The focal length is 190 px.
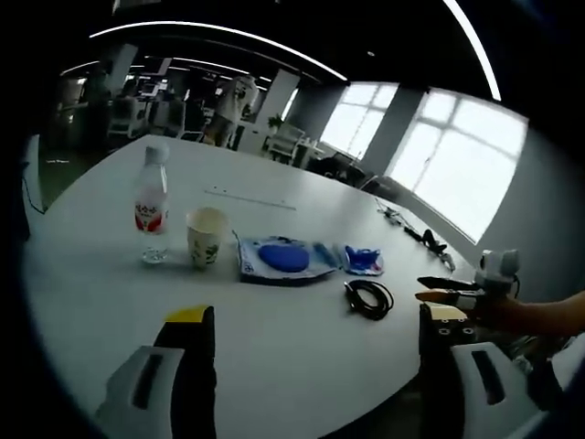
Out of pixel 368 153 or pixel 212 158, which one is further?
pixel 368 153

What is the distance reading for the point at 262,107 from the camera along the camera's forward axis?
14.667 ft

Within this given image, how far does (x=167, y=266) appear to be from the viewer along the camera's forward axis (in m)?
0.237

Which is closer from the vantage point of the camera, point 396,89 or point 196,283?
point 196,283

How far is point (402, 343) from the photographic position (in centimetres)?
29.9

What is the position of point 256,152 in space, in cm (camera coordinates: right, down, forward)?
(-93.0, -124.1, 299.8)

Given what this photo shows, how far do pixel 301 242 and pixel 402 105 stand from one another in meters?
3.210

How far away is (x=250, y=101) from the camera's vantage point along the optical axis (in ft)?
7.018

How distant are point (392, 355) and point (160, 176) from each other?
0.450 meters

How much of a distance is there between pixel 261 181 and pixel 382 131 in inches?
113.07

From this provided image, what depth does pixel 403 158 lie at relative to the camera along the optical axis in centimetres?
250.6

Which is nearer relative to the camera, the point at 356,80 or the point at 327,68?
the point at 327,68

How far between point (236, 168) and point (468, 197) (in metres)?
2.308

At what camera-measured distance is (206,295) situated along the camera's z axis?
9.27 inches

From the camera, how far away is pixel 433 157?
6.836 ft

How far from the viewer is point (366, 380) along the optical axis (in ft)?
0.691

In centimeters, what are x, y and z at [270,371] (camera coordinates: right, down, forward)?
(-5.1, 17.6, 18.2)

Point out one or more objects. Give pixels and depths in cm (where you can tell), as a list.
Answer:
- white table [101, 302]
- blue disc [282, 259]: 36.3 cm
